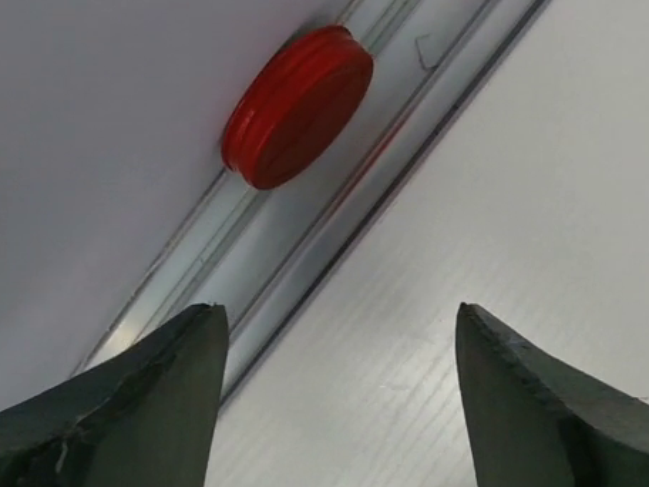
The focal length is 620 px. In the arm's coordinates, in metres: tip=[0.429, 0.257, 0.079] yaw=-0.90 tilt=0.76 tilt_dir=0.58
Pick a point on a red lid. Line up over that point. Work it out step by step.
Red lid: pixel (301, 100)
Where the gripper would land: (326, 272)
Error right in the picture: about -0.007 m
Error up in the picture: about 0.057 m
Picture right, in the arm's axes = (cos(yaw), sin(yaw)) = (cos(-0.90), sin(-0.90)) = (0.622, -0.783)
Picture up, in the arm's axes = (-sin(yaw), cos(yaw)) = (0.783, 0.622)
Move = error right * picture right + error up * picture up = -0.007 * (0.622, -0.783) + 0.057 * (0.783, 0.622) = (0.040, 0.041) m
Target = tip + move = (0.429, 0.257) + (0.040, 0.041) = (0.469, 0.298) m
Length of the move = sqrt(0.040^2 + 0.041^2) = 0.057 m
Lined up before moving (within 0.02 m)? 0.057 >= 0.02, so no
